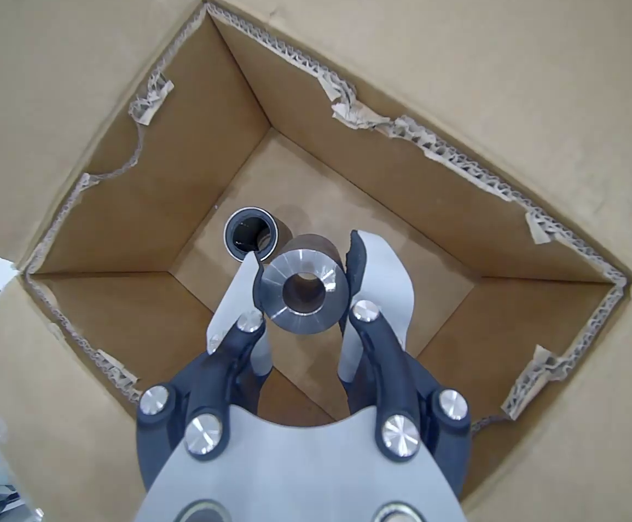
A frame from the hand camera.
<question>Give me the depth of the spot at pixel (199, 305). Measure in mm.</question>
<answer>298 mm.</answer>
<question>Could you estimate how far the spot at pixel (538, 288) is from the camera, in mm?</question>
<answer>174 mm.</answer>
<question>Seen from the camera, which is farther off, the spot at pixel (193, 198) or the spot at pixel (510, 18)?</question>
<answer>The spot at pixel (193, 198).</answer>
